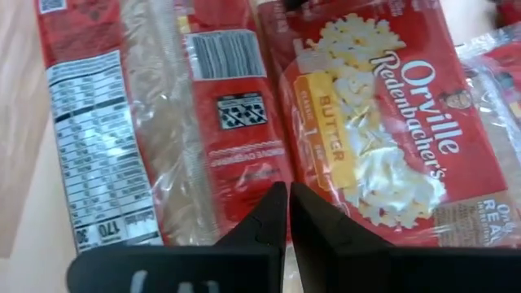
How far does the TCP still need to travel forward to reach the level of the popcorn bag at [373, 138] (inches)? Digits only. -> 1.4
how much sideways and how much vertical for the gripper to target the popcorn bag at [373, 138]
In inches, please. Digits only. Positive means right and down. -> [1.9, -0.4]
